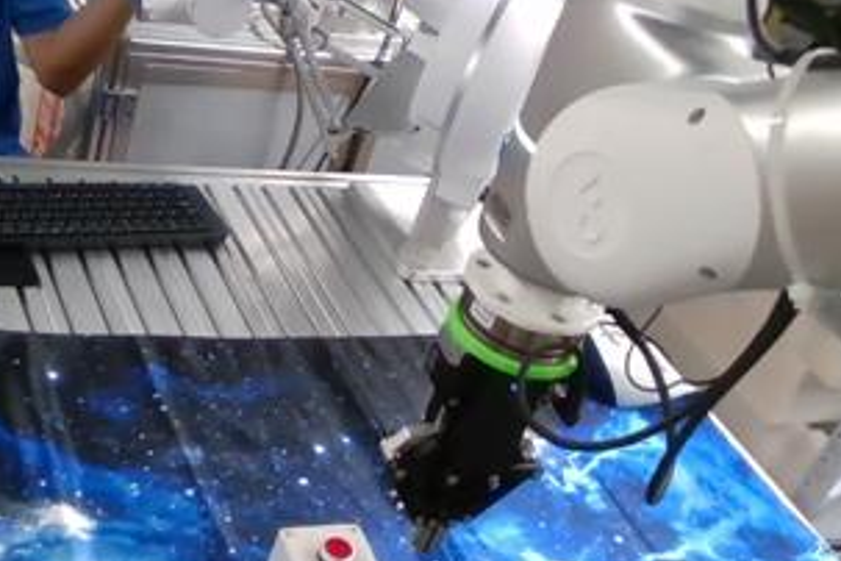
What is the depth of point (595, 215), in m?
0.545
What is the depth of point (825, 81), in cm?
47.8
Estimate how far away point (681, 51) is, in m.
0.604
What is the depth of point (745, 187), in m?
0.490
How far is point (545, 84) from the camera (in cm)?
69.7
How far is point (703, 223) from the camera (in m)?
0.507
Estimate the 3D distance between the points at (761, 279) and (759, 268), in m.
0.008
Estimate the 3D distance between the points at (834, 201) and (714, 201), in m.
0.050
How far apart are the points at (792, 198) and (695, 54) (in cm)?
14.7
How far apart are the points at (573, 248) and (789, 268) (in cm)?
9.8
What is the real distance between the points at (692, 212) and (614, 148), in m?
0.045
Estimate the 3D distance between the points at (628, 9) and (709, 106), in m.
0.148
